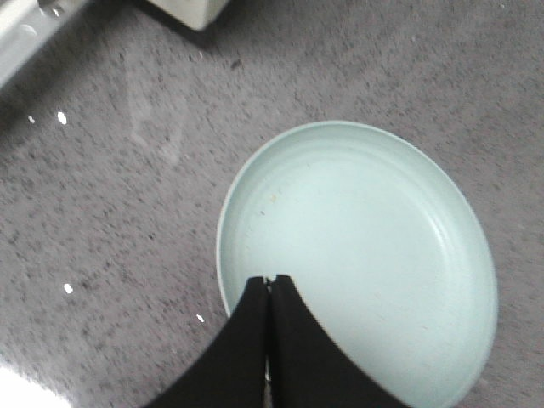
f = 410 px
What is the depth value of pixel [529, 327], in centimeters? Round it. 33 cm or so.
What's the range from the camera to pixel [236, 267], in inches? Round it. It's about 11 in away.
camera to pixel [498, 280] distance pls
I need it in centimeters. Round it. Around 34 cm.
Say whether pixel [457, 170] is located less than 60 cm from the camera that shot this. Yes.
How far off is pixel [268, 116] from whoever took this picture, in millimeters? Pixel [268, 116] sits about 323 mm away.
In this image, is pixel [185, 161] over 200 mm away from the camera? Yes.
